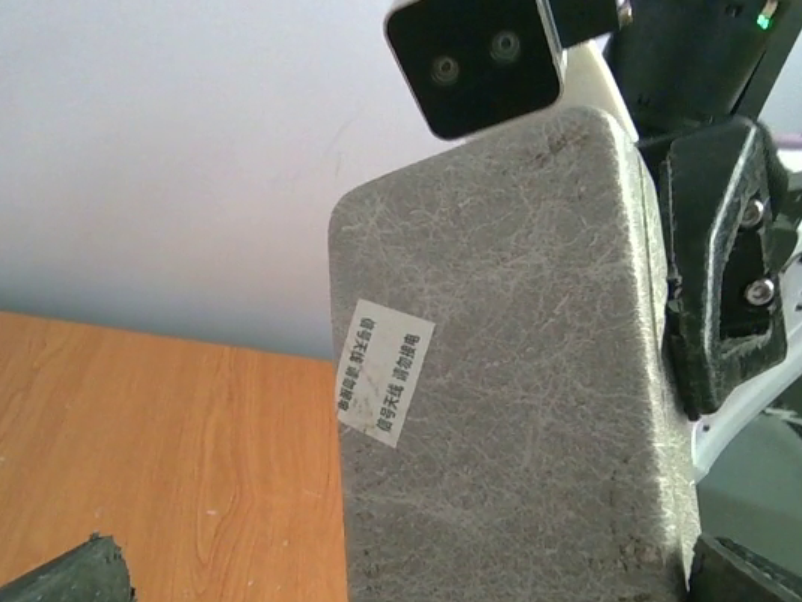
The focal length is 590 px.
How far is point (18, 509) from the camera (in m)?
0.452
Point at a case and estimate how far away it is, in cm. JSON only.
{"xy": [509, 450], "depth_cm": 10.1}
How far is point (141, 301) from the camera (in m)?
0.689
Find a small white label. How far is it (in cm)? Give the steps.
Position in the image: (385, 372)
Edges: (359, 430), (397, 310)
Apparent span = sqrt((397 - 359)^2 + (430 - 310)^2) = 126 px
Actual span ≈ 2.5 cm
Distance from the camera = focal length * actual span / apparent span = 590 * 2.5 / 126 = 11.7 cm
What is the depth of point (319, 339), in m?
0.752
